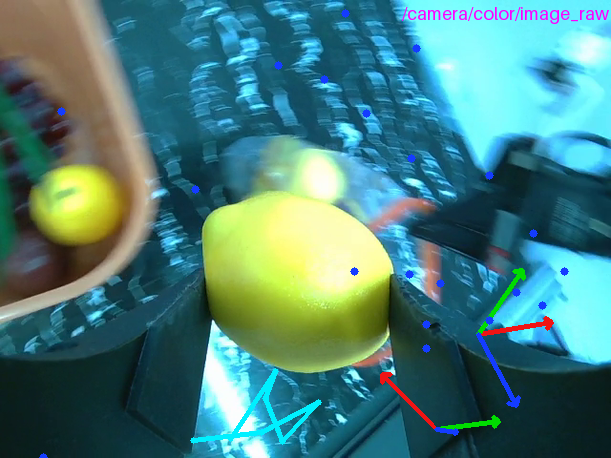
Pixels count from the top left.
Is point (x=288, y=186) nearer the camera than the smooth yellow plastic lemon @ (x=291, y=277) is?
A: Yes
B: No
B
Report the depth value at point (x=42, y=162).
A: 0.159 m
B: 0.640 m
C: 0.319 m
C
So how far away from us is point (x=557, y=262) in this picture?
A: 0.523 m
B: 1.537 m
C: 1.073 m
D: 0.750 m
D
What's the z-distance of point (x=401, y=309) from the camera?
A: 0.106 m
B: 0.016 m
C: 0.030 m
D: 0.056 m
A
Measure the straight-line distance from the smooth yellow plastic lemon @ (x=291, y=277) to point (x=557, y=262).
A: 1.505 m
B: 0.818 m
B
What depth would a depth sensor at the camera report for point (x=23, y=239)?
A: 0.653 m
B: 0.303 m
B
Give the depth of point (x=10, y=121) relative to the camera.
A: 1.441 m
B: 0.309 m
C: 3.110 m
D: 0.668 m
B
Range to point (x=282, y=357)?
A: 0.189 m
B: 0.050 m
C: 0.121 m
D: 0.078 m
C
